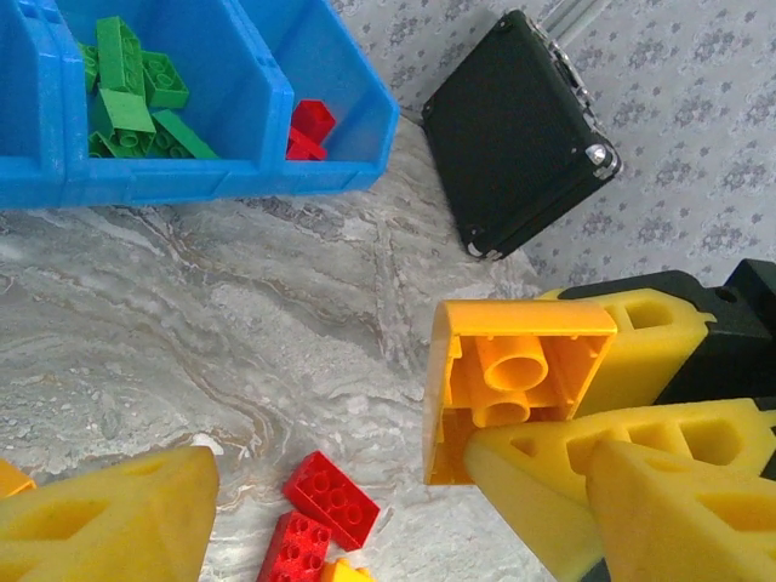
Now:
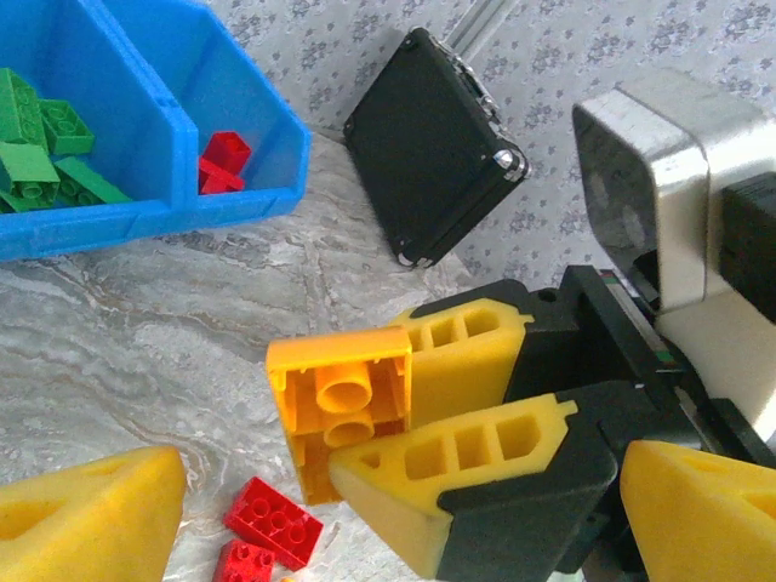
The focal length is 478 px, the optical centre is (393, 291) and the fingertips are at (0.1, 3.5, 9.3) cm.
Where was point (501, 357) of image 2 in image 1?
[671, 355]
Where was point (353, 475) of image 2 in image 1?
[502, 460]
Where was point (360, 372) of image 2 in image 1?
[538, 349]
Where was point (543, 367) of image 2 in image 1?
[714, 375]
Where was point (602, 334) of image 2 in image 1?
out of view
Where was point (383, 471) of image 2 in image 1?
[541, 459]
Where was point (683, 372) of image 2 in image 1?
out of view
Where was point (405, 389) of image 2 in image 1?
[589, 373]
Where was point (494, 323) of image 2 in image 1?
[665, 317]
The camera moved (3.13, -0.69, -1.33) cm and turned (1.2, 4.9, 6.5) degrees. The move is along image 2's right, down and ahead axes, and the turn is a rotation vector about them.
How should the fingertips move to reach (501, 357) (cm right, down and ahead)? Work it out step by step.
Match in image 1: (671, 355)
Lens distortion: small
Without the rotation = (671, 355) rotated by (-1.2, -4.9, -6.5) degrees = (625, 334)
Parallax in x = 625 − 501 = 124 px
Pixels from centre = 625 − 393 = 232 px
Depth = (focal length × move right − pixels from centre × move ahead) / parallax = (478 × 3.13 − 232 × (-1.33)) / 124 = (1496.14 − (-308.56)) / 124 = 1804.7 / 124 = 14.6 cm
Right of the camera = (x − centre x) × depth / focal length = (501 − 393) × 14.6 / 478 = 3.3 cm
Down from the camera = (y − centre y) × depth / focal length = (357 − 291) × 14.6 / 478 = 2.0 cm
Offset = (right, down, depth) − fingertips = (3.3, 2.0, 14.6) − (0.1, 3.5, 9.3) = (3.2, -1.5, 5.3) cm
Between the fingers? no
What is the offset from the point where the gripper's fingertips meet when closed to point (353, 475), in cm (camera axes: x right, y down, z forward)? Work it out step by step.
Match in image 1: (502, 460)
Lens distortion: small
Without the rotation = (502, 460) rotated by (-1.2, -4.9, -6.5) degrees = (479, 457)
Parallax in x = 479 − 353 = 126 px
Pixels from centre = 479 − 393 = 86 px
Depth = (focal length × move right − pixels from centre × move ahead) / parallax = (478 × 3.13 − 86 × (-1.33)) / 126 = (1496.14 − (-114.38)) / 126 = 1610.52 / 126 = 12.8 cm
Right of the camera = (x − centre x) × depth / focal length = (353 − 393) × 12.8 / 478 = -1.1 cm
Down from the camera = (y − centre y) × depth / focal length = (475 − 291) × 12.8 / 478 = 4.9 cm
Offset = (right, down, depth) − fingertips = (-1.1, 4.9, 12.8) − (0.1, 3.5, 9.3) = (-1.2, 1.4, 3.5) cm
Between the fingers? no
